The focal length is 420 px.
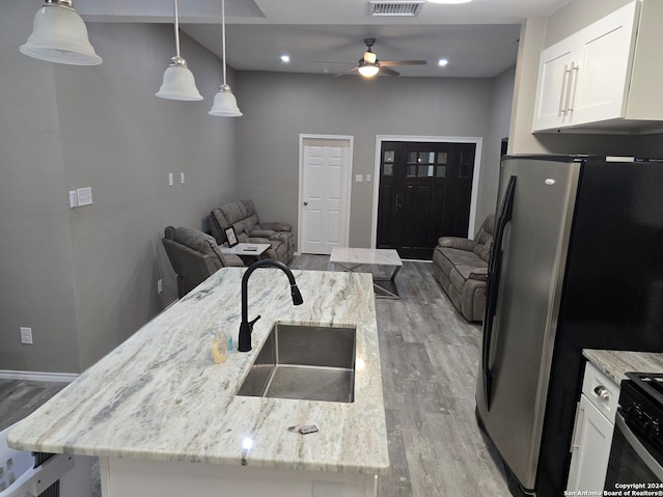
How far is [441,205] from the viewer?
6.93 metres

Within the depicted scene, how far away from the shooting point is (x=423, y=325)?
439 cm

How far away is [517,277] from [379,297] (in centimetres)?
315

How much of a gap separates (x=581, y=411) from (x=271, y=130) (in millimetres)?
6115

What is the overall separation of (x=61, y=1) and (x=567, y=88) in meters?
2.40

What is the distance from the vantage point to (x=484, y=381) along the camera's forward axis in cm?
246

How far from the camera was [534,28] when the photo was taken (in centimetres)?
282

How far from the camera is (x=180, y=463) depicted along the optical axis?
1150mm

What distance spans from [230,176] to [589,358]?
578 centimetres

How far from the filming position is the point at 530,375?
6.37 feet

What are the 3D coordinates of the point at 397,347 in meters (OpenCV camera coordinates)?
(0.61, 0.90, 3.85)

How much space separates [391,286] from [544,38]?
336cm

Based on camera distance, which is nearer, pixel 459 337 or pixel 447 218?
pixel 459 337

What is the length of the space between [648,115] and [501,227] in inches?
30.7

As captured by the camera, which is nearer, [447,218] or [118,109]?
[118,109]

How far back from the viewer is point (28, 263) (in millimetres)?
2921

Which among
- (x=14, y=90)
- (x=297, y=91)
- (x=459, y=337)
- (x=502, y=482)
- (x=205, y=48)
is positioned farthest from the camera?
(x=297, y=91)

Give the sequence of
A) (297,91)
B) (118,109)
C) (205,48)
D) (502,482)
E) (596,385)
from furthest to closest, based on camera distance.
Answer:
(297,91) → (205,48) → (118,109) → (502,482) → (596,385)

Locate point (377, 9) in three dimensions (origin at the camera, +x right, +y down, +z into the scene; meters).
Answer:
(0.30, -1.58, 2.79)

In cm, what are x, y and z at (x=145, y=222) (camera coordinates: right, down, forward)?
(-171, -24, 388)

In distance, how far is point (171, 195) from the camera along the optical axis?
176 inches

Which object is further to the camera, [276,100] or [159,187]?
[276,100]

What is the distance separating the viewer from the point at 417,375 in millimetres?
3346
